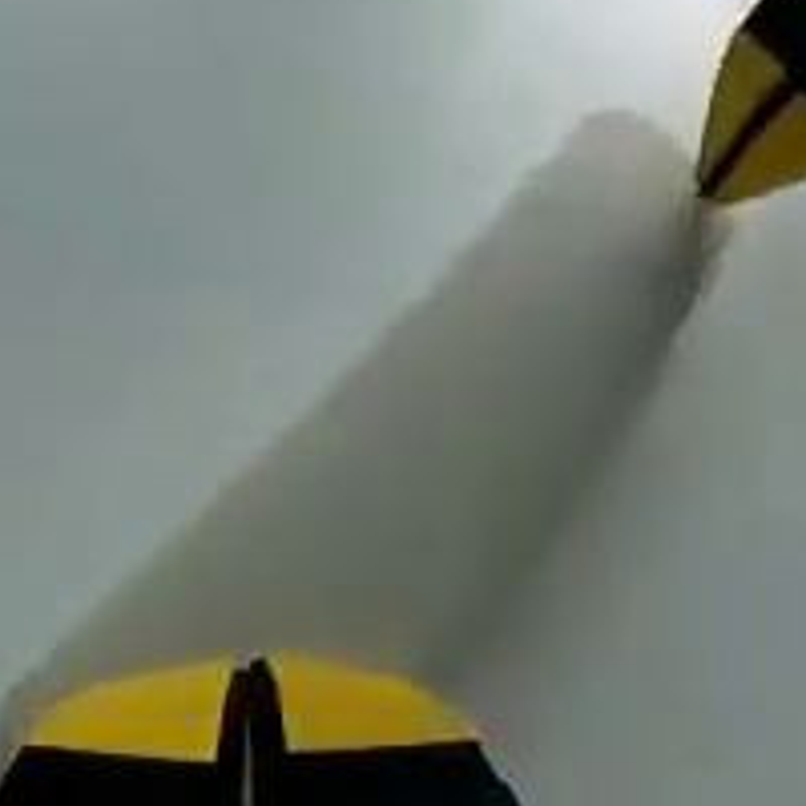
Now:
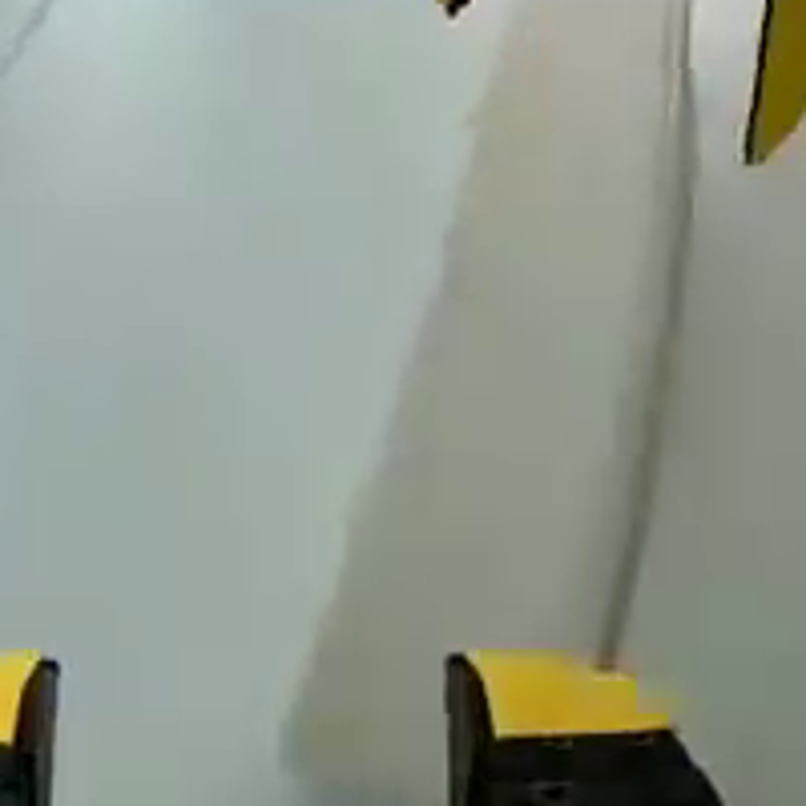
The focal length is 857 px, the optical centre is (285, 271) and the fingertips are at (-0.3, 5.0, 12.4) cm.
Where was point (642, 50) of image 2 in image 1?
[664, 208]
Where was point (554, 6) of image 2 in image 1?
[620, 137]
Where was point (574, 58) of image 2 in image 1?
[620, 187]
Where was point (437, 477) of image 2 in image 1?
[321, 503]
